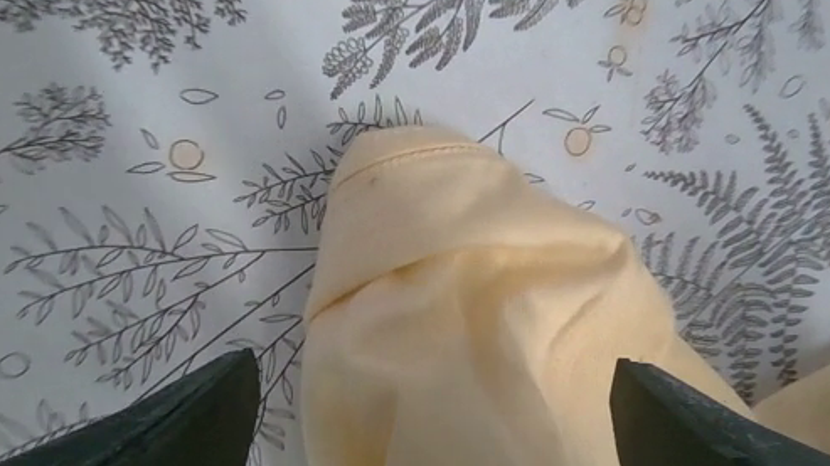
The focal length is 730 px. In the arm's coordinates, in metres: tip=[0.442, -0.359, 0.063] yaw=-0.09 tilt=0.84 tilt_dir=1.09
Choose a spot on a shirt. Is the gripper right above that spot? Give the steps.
Shirt: at (470, 365)
Spot straight below the gripper: (417, 369)
Error right in the picture ≈ 0.012 m
Error up in the picture ≈ 0.000 m
Picture right, in the arm's axes = (cos(yaw), sin(yaw)) = (cos(-0.09), sin(-0.09)) = (0.996, -0.090)
Picture up, in the arm's axes = (-sin(yaw), cos(yaw)) = (0.090, 0.996)
Move = error right × picture right + error up × picture up = 0.012 × (0.996, -0.090) + 0.000 × (0.090, 0.996) = (0.012, -0.001) m
Target = tip + move = (0.442, -0.359) + (0.012, -0.001) = (0.454, -0.360) m
Distance to move = √(0.012² + (-0.001)²) = 0.012 m
Lined up (within 0.02 m)? 0.012 < 0.02, so yes
